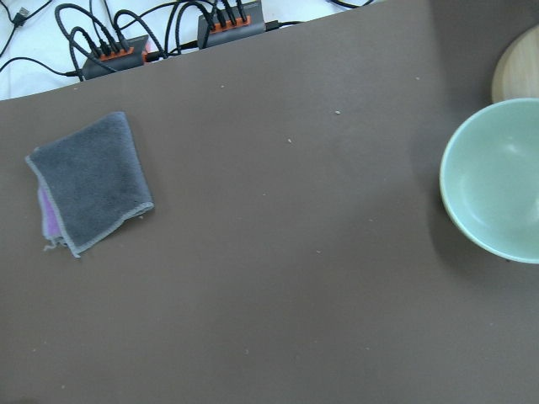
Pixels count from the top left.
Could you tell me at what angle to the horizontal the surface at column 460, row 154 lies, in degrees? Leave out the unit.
62
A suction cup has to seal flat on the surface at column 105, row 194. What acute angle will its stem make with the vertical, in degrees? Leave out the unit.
2
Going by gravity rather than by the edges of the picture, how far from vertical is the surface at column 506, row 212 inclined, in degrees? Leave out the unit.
87
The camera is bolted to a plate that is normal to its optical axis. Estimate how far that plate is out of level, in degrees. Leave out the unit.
14
